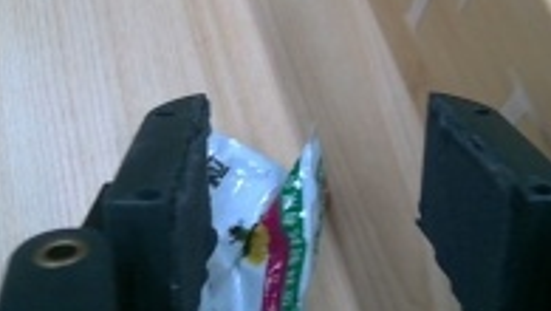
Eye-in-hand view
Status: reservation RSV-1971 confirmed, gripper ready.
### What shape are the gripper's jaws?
Blocky, with angled top edges

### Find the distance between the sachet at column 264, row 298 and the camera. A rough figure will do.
15 cm.

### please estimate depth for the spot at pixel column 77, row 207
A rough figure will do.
17 cm.

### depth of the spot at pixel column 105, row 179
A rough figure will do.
18 cm.

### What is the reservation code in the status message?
RSV-1971

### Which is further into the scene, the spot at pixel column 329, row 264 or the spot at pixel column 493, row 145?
The spot at pixel column 329, row 264.

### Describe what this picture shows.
A shiny printed packet lies on a pale wood-grain surface between the two dark jaws of a gripper.

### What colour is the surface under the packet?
It is a light tan wood colour.

